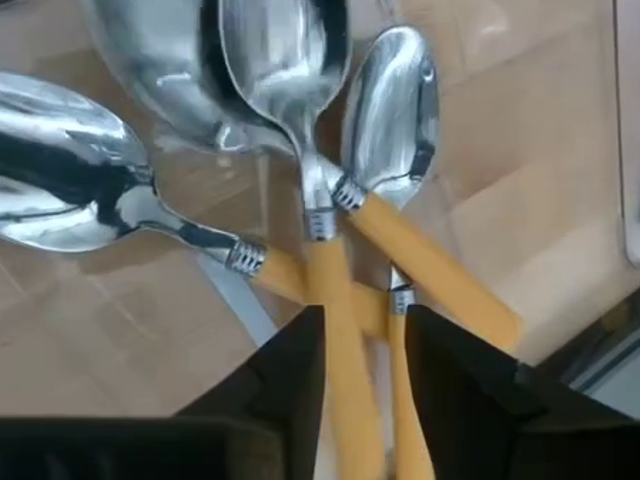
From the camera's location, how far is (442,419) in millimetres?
82

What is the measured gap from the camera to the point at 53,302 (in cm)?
13.9

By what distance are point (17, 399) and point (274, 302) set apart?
87mm

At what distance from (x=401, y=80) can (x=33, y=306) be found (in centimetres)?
13.7

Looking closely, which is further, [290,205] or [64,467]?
[290,205]

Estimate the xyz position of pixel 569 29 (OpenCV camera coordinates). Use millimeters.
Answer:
(114, -97, 211)

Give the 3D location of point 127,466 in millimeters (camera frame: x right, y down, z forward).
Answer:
(-15, 18, 36)

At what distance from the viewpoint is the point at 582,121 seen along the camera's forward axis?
232mm

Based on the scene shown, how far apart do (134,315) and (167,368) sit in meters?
0.024

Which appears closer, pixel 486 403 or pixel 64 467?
pixel 64 467

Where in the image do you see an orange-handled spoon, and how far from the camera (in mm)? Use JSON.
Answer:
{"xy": [338, 305], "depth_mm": 150}

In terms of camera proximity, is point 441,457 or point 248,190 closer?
point 441,457

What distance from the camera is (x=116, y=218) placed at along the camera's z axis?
12.7cm

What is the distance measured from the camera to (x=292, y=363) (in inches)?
2.91

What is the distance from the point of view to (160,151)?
0.142 meters

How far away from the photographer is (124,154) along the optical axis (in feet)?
0.403

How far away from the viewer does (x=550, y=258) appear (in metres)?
0.249

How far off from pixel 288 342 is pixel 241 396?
0.021m
